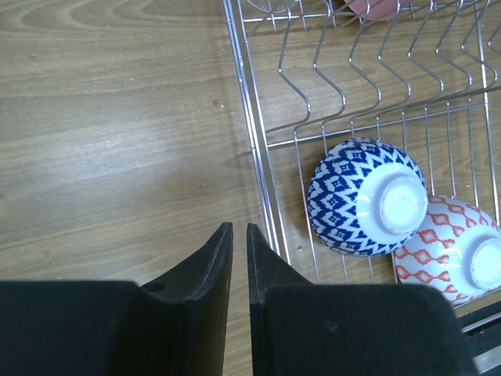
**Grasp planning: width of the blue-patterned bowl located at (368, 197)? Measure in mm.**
98 millimetres

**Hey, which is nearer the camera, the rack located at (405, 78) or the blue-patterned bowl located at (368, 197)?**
The blue-patterned bowl is closer to the camera.

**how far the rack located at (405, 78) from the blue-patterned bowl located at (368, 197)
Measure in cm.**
Around 17.9 centimetres, point to point.

